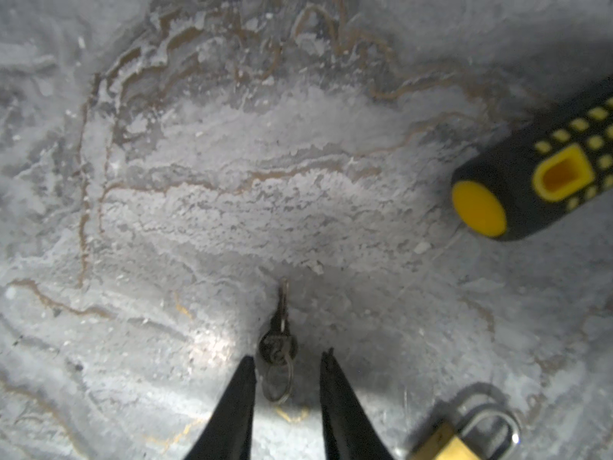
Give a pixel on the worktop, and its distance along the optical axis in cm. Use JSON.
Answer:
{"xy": [212, 199], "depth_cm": 9.8}

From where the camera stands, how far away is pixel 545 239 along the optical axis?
0.100 meters

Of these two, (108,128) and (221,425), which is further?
(108,128)

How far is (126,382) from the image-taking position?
0.103m

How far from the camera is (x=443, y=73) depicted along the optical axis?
0.095 metres

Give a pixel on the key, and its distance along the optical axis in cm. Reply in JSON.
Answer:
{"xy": [280, 326], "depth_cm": 10.2}

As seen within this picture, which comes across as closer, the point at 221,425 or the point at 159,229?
the point at 221,425

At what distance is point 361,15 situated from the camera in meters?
0.093

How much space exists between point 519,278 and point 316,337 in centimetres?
7.8

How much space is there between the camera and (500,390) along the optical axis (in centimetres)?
10.4

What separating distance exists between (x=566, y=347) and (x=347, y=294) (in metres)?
0.082

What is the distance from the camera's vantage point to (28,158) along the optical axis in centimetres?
9.5

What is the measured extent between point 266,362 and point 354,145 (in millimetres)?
86

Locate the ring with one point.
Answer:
(278,382)

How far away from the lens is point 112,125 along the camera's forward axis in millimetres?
95

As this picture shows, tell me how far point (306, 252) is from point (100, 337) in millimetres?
91

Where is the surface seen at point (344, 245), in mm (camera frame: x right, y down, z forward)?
(14, 6, 100)

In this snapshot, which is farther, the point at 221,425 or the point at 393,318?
the point at 393,318

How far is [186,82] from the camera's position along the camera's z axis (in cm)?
9.4

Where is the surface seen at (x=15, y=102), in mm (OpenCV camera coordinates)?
(-117, -48, 94)
